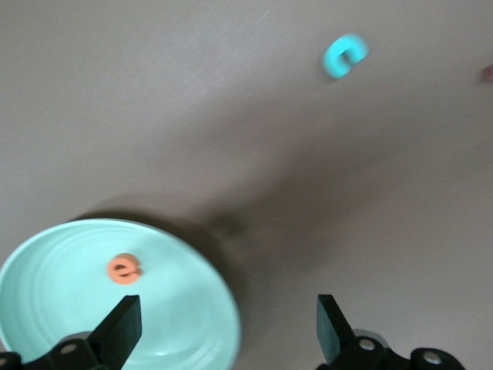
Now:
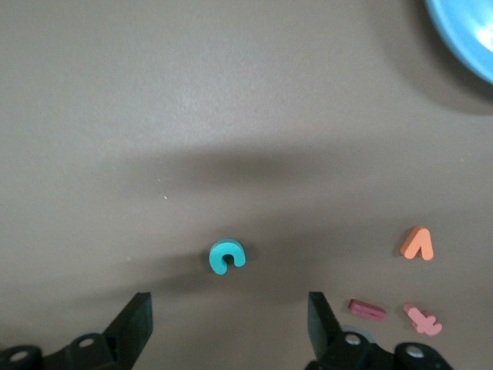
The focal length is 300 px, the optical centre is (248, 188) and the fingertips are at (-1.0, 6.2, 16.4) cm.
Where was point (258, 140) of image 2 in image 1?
out of view
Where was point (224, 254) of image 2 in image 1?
[339, 54]
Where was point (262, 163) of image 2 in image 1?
out of view
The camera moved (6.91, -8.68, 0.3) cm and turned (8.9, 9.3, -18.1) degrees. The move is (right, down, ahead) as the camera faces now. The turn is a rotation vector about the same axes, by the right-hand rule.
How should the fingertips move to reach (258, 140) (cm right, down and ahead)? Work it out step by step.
In image 1: out of view, so can't triangulate
Depth ≈ 20.3 cm
Right of the camera = (x - centre x) × depth / focal length = (258 - 248) × 20.3 / 300 = 0.7 cm
Down from the camera = (y - centre y) × depth / focal length = (140 - 188) × 20.3 / 300 = -3.2 cm
From the fingertips = (right, down, depth) - fingertips = (0.7, -3.2, 20.3) - (-1.0, 6.2, 16.4) = (1.7, -9.4, 3.9) cm
Between the fingers? no
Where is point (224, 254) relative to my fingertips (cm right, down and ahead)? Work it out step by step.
In image 1: (339, 54)
Lens distortion: small
With the camera's turn undone = (339, 54) rotated by (-8.9, -9.3, 18.1) degrees = (312, 134)
Shift in y = 134 - 254 = -120 px
Pixels from centre = 134 - 188 = -54 px
Depth = (focal length × move down - pixels from centre × move ahead) / shift = (300 × (-8.68) - (-54) × 0.3) / (-120) = (-2604 - (-16.2)) / (-120) = -2587.8 / (-120) = 21.6 cm
Right of the camera = (x - centre x) × depth / focal length = (224 - 248) × 21.6 / 300 = -1.7 cm
Down from the camera = (y - centre y) × depth / focal length = (254 - 188) × 21.6 / 300 = 4.8 cm
From the fingertips = (right, down, depth) - fingertips = (-1.7, 4.8, 21.6) - (-1.0, 6.2, 16.4) = (-0.7, -1.4, 5.2) cm
Between the fingers? no
